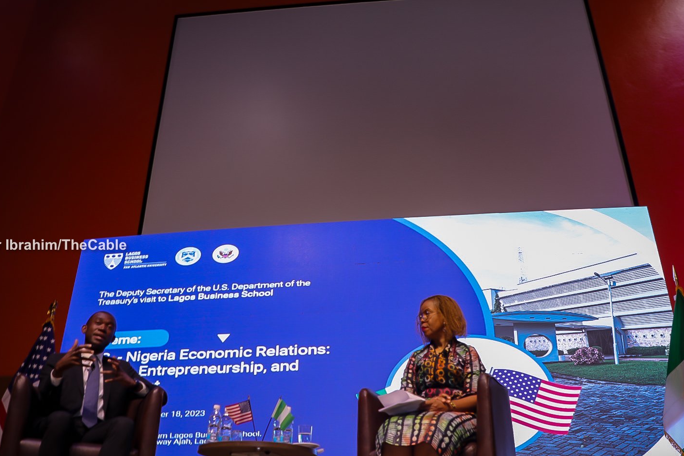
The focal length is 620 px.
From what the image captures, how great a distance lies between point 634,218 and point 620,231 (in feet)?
0.42

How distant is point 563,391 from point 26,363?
9.84ft

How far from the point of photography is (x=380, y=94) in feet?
14.9

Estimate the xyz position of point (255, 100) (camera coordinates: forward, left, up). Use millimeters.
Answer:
(4700, 645, 952)

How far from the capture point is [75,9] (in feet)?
17.9

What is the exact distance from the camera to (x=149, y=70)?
504cm

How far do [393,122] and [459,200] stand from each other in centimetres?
79

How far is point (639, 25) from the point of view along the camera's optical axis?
178 inches

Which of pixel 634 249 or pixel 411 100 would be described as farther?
pixel 411 100

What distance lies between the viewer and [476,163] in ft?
13.6

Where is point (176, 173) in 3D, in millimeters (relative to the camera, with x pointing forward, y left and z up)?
(4508, 1181, 387)

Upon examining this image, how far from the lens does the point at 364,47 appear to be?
15.6ft

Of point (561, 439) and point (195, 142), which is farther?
point (195, 142)

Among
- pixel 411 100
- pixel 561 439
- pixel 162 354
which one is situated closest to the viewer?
pixel 561 439

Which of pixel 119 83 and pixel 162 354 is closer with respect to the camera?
pixel 162 354

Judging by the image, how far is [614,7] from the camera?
182 inches

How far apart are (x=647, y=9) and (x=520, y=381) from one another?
121 inches

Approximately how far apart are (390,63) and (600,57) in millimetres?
1505

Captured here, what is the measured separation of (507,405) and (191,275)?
7.03 feet

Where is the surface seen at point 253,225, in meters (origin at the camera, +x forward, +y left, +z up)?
(4.20, 0.59, 0.01)

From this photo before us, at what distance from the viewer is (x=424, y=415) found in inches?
85.4

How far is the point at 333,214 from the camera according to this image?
13.6 ft

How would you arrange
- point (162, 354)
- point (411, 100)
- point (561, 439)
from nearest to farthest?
point (561, 439)
point (162, 354)
point (411, 100)
